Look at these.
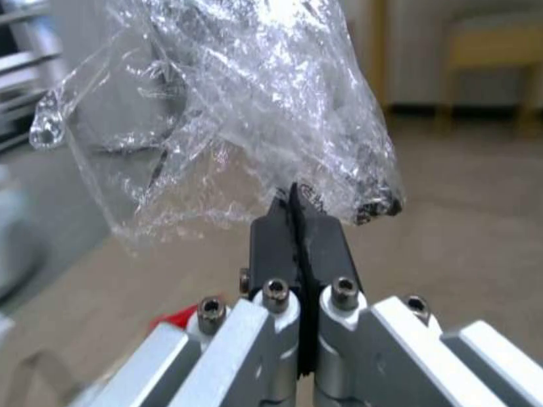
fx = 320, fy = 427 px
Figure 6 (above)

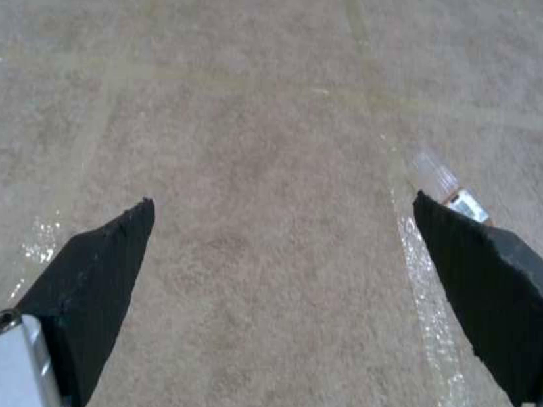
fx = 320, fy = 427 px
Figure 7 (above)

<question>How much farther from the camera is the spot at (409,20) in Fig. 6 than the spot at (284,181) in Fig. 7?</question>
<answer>1.12 m.</answer>
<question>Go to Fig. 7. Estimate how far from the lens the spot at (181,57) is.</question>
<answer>Roughly 0.70 m.</answer>
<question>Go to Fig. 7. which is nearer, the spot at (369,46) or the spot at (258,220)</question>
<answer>The spot at (258,220).</answer>
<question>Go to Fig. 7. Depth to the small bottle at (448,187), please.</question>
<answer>Roughly 0.58 m.</answer>
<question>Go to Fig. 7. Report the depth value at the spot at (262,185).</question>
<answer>Roughly 0.54 m.</answer>
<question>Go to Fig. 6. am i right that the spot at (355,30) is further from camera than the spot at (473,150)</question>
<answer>Yep.</answer>
